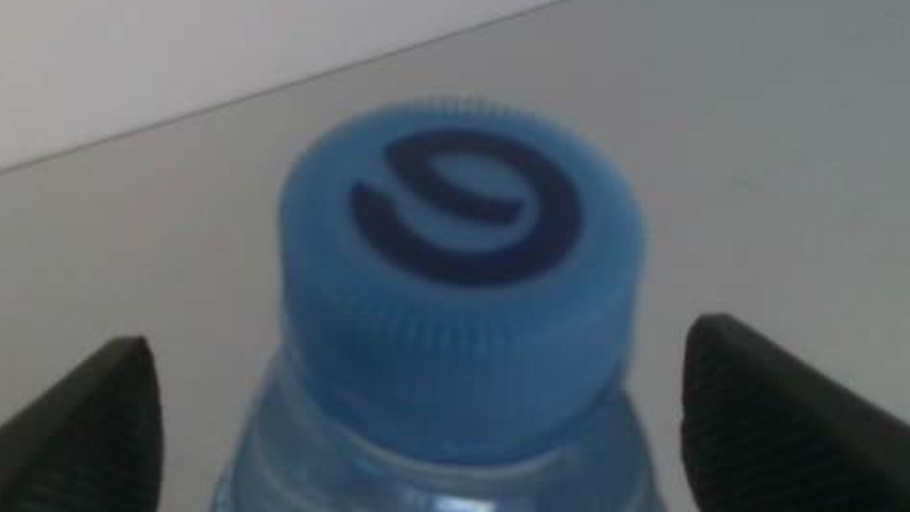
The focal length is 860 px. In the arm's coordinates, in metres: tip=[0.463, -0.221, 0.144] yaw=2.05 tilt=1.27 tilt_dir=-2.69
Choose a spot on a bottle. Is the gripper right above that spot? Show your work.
Bottle: pixel (442, 406)
Where the gripper would land: below the image
Gap right in the image ≈ 0.016 m
Gap up in the image ≈ 0.082 m
Image right, in the arm's axes = (cos(yaw), sin(yaw)) = (cos(2.05), sin(2.05)) = (-0.461, 0.887)
Image up, in the arm's axes = (-sin(yaw), cos(yaw)) = (-0.887, -0.461)
Move = gap right × image right + gap up × image up = 0.016 × (-0.461, 0.887) + 0.082 × (-0.887, -0.461) = (-0.080, -0.024) m
Goal = tip + move = (0.463, -0.221) + (-0.080, -0.024) = (0.383, -0.245) m
Distance to move = √((-0.080)² + (-0.024)²) = 0.084 m
Lined up (within 0.02 m)? 0.084 ≥ 0.02, so no
